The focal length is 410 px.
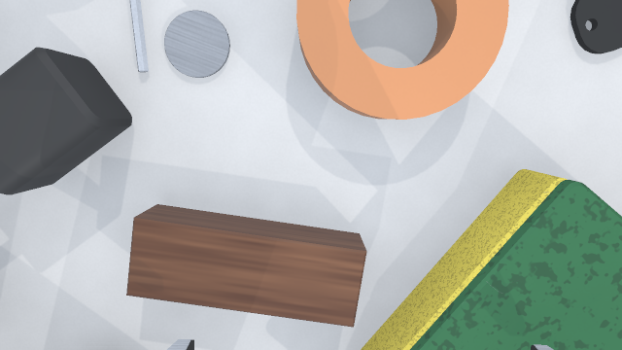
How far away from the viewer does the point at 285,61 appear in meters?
0.142

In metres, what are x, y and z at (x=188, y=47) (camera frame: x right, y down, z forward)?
(-0.041, -0.043, 0.140)

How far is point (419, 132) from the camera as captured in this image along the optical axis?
146 mm

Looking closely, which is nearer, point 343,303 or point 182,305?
point 343,303

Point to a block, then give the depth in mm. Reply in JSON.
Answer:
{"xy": [246, 264], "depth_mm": 130}

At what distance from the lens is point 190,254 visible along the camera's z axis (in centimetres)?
12.9

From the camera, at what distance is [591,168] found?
14.8 cm

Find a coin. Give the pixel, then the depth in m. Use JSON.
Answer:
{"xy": [196, 44], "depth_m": 0.139}

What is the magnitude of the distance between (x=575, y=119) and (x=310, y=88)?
0.094 metres

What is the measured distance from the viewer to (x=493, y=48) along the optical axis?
123 millimetres

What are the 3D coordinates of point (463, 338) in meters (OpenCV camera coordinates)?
(0.045, 0.048, 0.122)

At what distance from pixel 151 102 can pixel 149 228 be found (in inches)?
1.78

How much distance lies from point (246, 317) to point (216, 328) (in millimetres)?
12

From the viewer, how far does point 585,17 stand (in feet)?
0.452

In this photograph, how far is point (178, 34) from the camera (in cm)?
13.9

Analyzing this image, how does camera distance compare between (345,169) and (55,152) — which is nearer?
(55,152)

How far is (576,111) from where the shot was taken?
0.475 ft

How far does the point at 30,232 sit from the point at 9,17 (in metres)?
0.075

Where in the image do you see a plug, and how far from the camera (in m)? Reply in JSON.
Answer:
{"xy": [53, 118], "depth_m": 0.116}

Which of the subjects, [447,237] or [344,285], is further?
[447,237]
